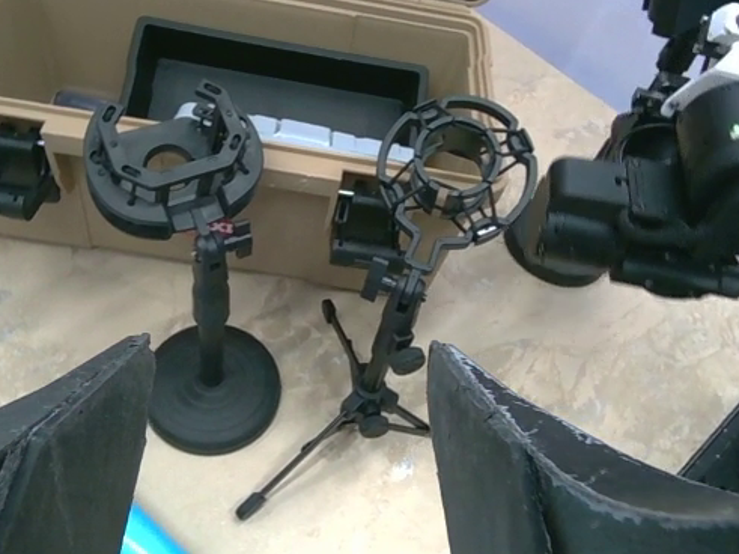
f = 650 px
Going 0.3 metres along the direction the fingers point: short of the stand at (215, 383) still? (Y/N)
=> N.
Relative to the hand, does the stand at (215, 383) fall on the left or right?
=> Left, judging by the image.
